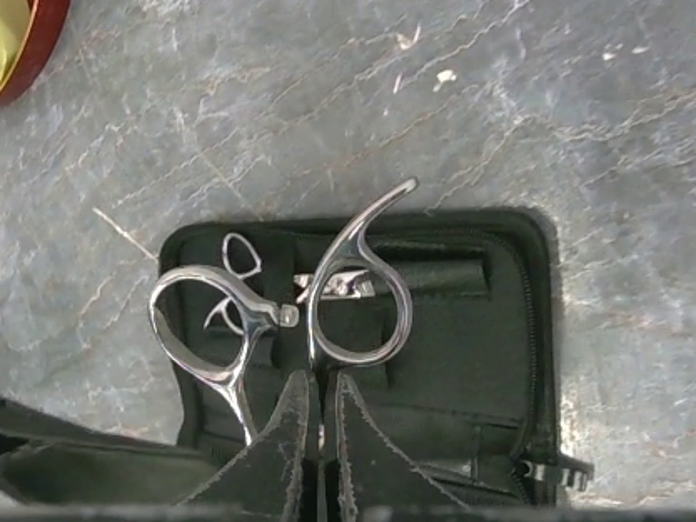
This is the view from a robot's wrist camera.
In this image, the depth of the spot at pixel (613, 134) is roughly 24.6 centimetres.
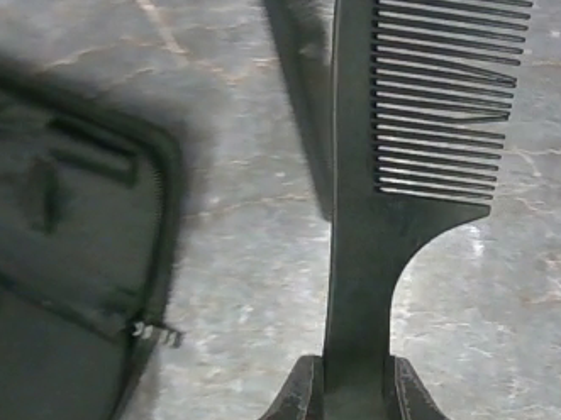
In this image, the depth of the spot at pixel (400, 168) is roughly 13.2 centimetres.
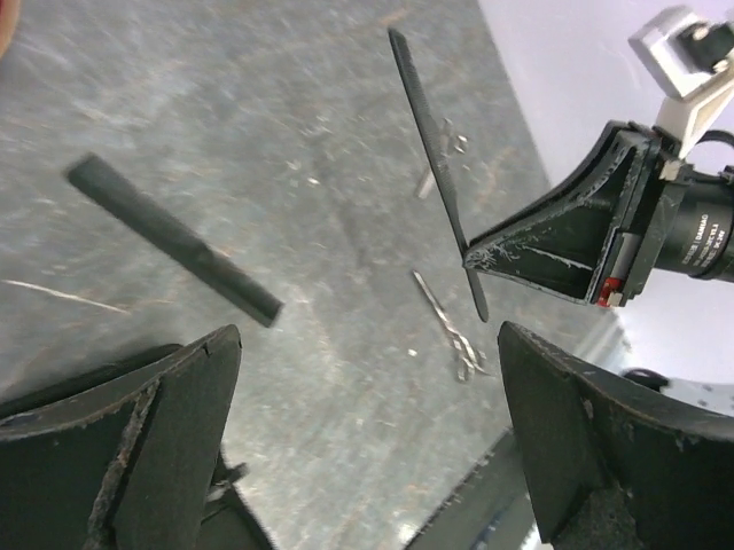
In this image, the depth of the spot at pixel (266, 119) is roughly 42.3 centimetres.
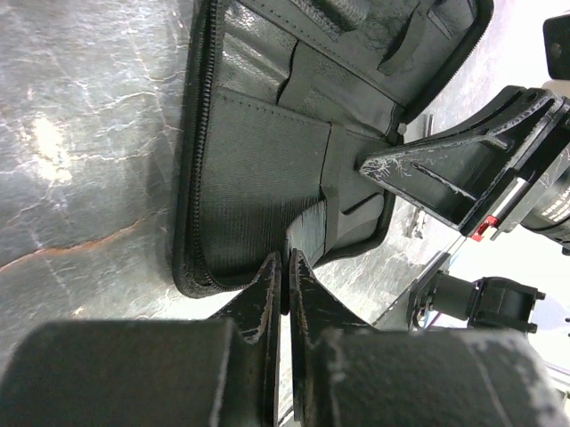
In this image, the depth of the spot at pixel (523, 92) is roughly 22.8 centimetres.
